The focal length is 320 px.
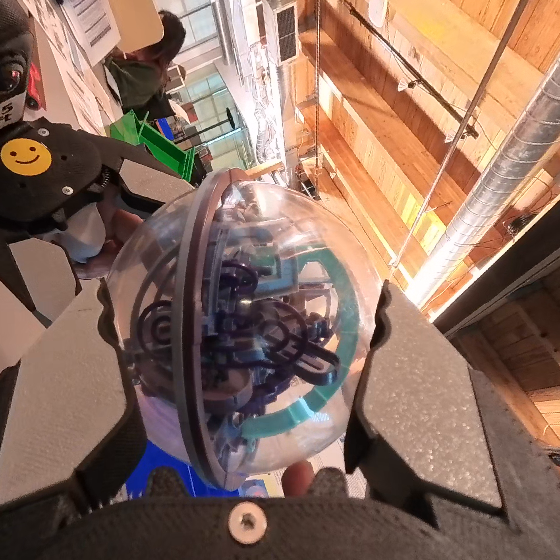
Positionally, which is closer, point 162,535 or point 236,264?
point 162,535

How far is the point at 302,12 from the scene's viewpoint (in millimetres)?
5162

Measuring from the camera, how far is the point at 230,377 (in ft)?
0.376

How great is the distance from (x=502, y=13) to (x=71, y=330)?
11.929ft

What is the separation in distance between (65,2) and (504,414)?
1.780 m

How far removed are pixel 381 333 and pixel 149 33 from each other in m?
1.736

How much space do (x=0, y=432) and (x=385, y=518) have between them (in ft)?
0.248

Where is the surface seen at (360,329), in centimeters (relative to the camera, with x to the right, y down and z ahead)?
(3.1, 2.1, 13.4)

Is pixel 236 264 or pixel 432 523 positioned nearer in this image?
pixel 432 523

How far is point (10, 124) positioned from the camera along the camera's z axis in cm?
18.0

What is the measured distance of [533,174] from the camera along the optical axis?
2.099 m

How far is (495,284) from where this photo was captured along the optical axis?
2834 mm

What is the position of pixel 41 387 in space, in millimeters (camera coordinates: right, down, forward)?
(-58, 26, 69)

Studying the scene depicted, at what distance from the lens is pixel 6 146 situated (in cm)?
17.8

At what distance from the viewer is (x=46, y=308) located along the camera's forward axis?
0.529 ft

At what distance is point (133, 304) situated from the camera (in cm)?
12.5

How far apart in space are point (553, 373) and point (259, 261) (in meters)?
4.438

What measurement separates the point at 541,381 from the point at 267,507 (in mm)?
4667

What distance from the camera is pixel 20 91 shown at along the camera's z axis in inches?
6.21

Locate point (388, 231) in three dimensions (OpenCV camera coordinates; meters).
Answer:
(1.552, -0.677, 5.033)
